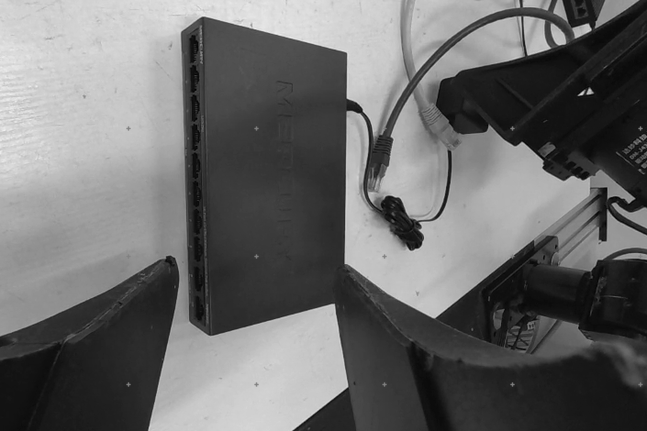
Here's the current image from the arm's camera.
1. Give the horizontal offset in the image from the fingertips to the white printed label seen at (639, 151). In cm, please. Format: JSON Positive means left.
{"left_cm": -23.2}
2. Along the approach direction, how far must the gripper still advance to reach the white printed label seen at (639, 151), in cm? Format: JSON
{"result_cm": 10.9}
